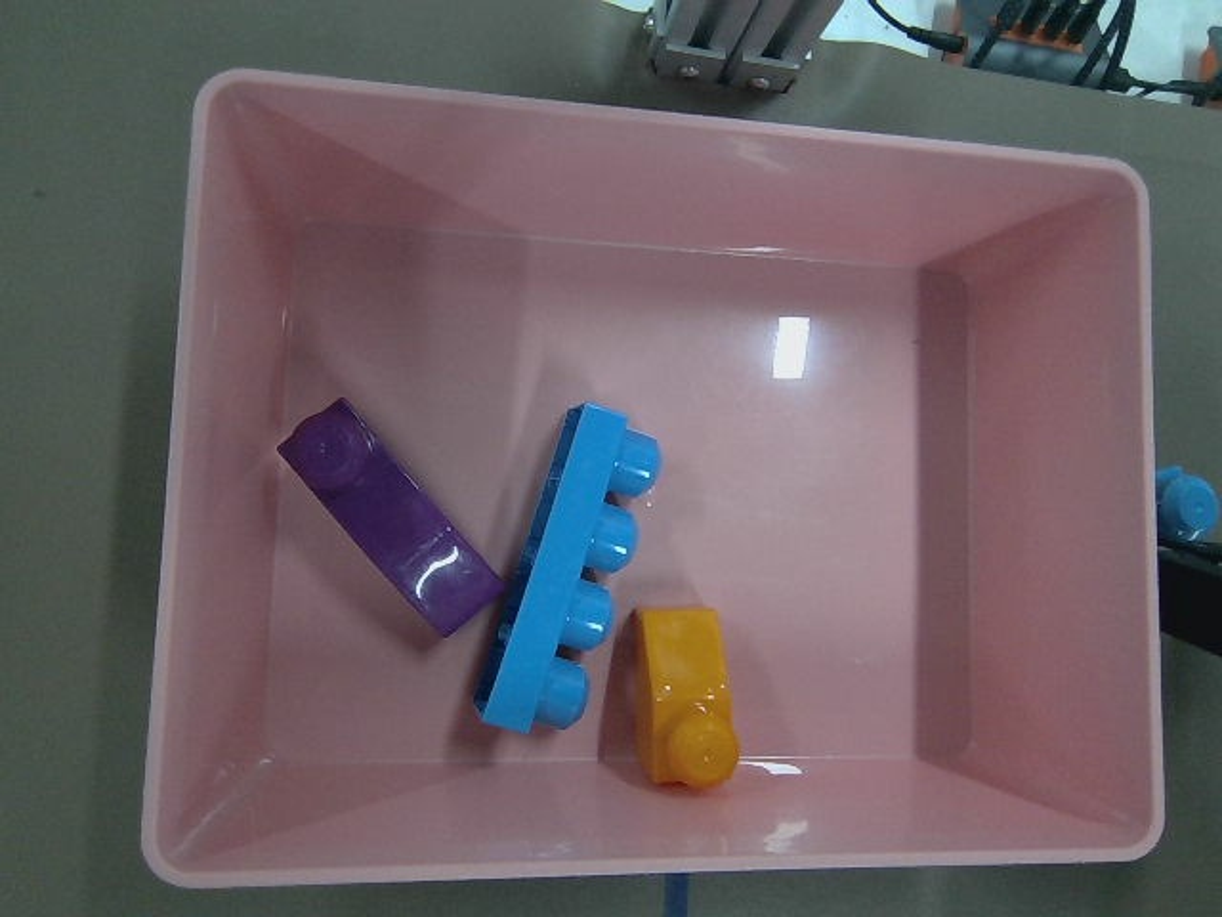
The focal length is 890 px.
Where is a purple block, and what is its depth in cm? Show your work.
Position in the image: (340, 459)
Edges: (305, 418), (473, 614)
Span in the image = sqrt((473 - 305)^2 + (614 - 418)^2) = 258 px
Actual span ≈ 9.8 cm
Depth = focal length * actual span / span in the image = 890 * 9.8 / 258 = 33.8 cm
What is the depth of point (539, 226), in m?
0.374
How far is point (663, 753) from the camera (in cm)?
33.6
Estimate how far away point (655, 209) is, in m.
0.357
